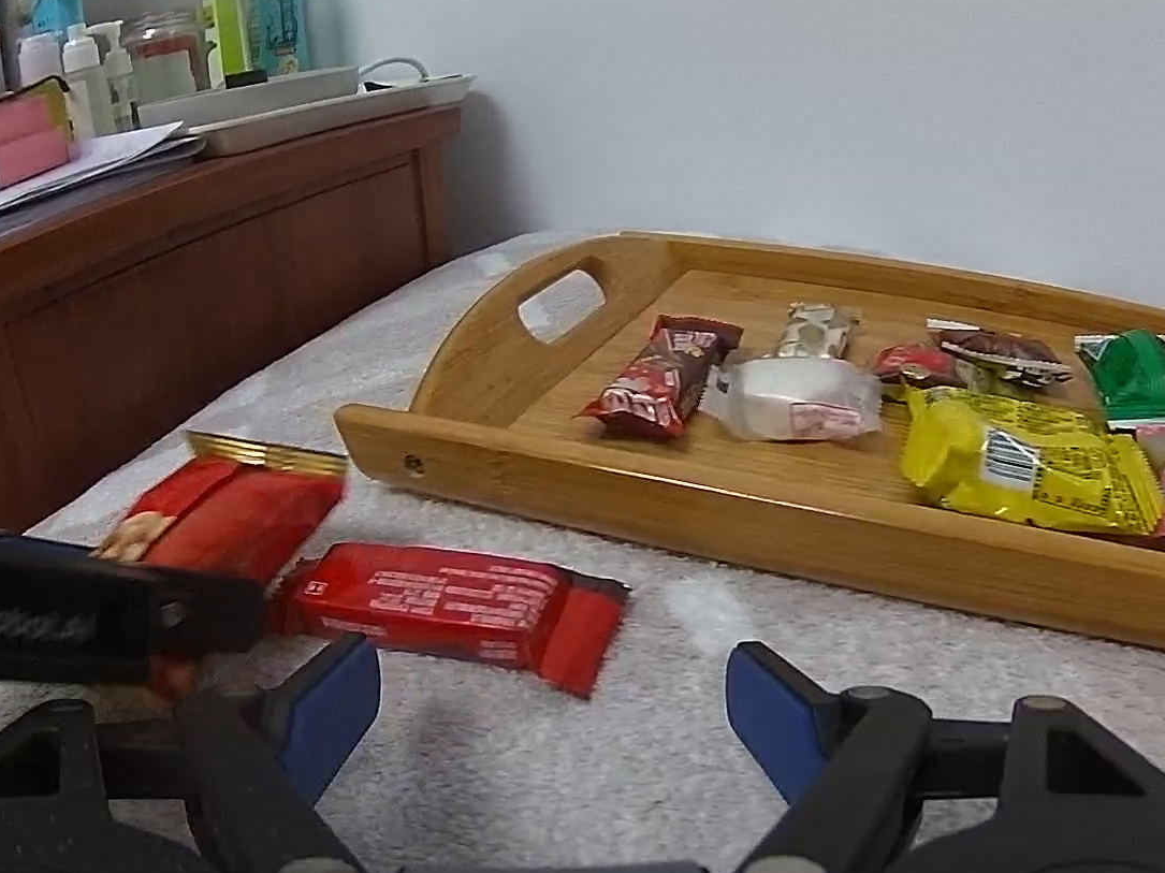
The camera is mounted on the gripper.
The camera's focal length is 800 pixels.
Name the side of the green packet at (x=1139, y=379) where the red snack bar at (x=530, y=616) isn't, right or left.
right
If the picture were rotated 270 degrees clockwise, would the red snack bar appear below or above the green packet at (x=1139, y=379)?
below
